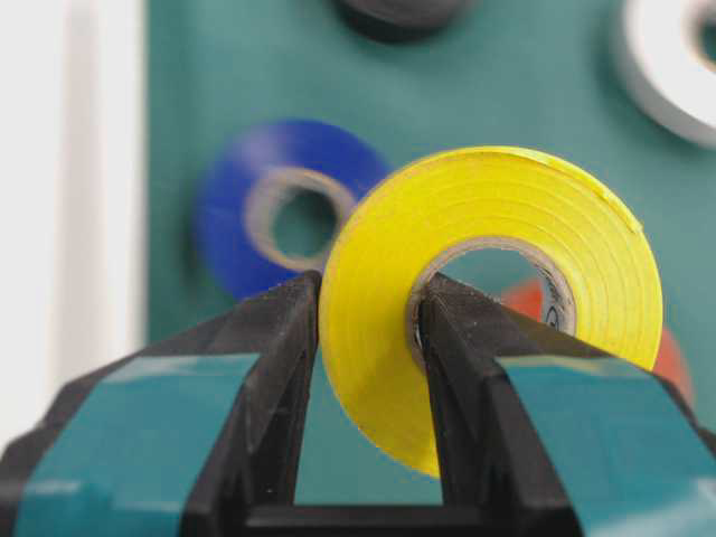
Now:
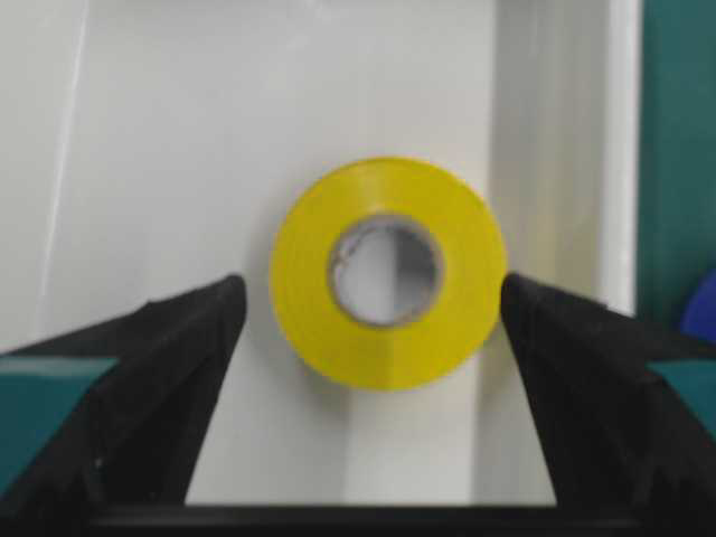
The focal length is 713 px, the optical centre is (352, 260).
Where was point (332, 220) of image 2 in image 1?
out of view
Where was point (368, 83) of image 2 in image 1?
out of view
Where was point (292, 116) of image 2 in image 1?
out of view
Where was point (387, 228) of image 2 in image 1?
out of view
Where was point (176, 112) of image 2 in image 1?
out of view
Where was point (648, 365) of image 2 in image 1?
on the gripper
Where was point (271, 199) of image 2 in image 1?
out of view
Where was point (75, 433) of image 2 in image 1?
on the gripper
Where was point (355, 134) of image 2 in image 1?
out of view
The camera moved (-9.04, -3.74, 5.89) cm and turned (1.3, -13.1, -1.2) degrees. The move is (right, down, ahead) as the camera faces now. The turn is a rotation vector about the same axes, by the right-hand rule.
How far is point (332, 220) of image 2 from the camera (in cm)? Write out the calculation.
In image 1: out of view, so can't triangulate
Depth by eye ≈ 22.4 cm
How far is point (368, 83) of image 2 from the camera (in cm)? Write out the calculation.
In image 1: out of view, so can't triangulate
Depth by eye ≈ 25.5 cm
